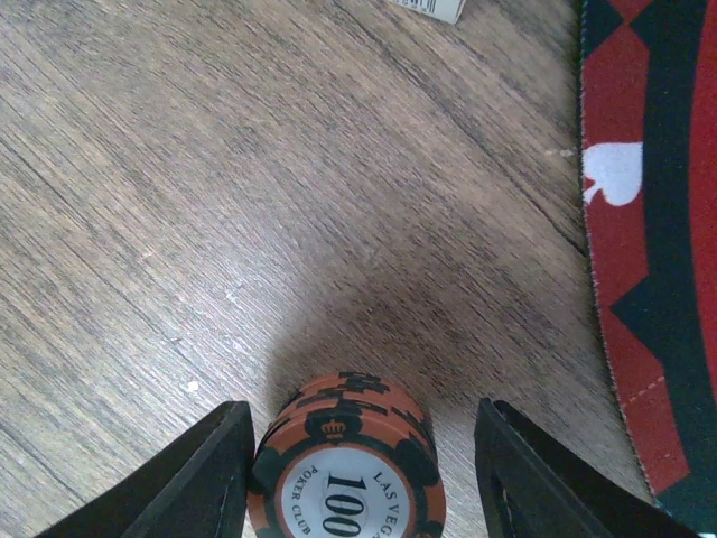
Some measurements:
Let me know the depth of the spot at [217, 365]. Use millimetres.
=> 109 mm.
Give me the depth of the spot at [319, 206]. Use millimetres.
=> 101 mm.
Give the depth of the spot at [308, 354] relative to the camera. Use millimetres.
=> 107 mm.
I'd like the distance from the camera to the spot at [496, 342]. Use millimetres.
=> 103 mm.
Depth to the spot at [492, 353], please. Use millimetres.
=> 103 mm.
Tell me how far into the scene the spot at [379, 397] sits, measured from the camera. Use millimetres.
=> 94 mm.
depth of the spot at [115, 48]
Use millimetres.
=> 100 mm.
